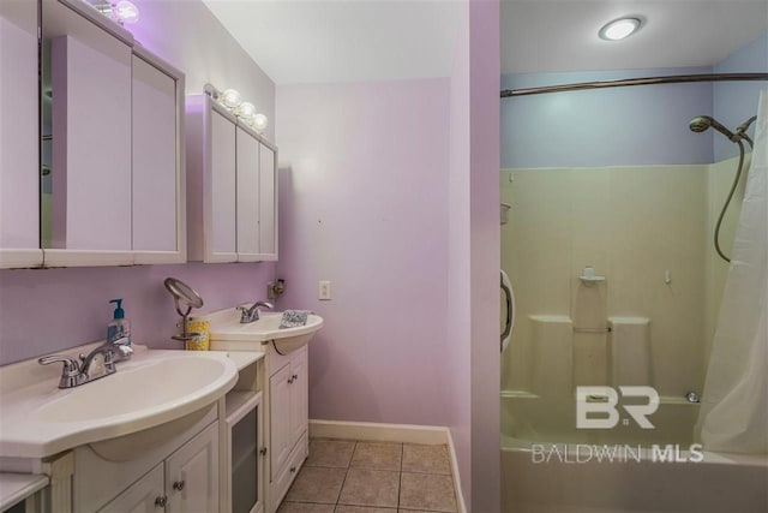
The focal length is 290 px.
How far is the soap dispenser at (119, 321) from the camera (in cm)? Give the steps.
Endpoints: (118, 298), (118, 344)
Physical span ~ 15.4 cm
Span in pixels = 344 - 298 = 46 px
Distance = focal length * physical span / span in pixels = 290 * 15.4 / 46 = 97.1 cm
